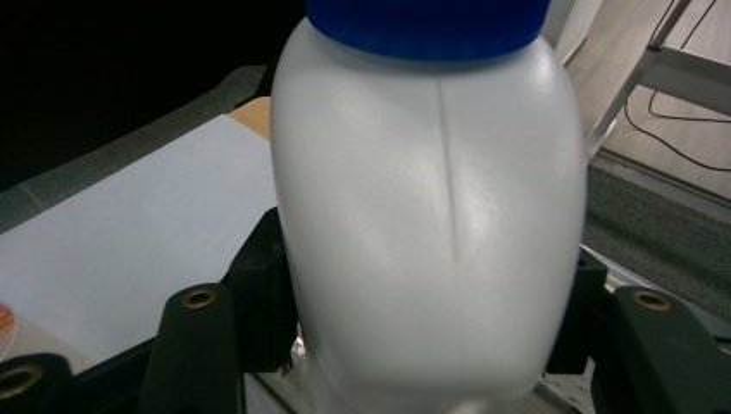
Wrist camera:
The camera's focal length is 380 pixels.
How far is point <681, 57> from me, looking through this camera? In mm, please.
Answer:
1211
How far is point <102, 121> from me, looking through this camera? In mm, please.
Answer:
1174
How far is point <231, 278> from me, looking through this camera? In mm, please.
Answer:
74
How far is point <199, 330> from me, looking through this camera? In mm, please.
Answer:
61
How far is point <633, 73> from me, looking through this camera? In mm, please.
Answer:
1299
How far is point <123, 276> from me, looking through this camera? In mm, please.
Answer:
350
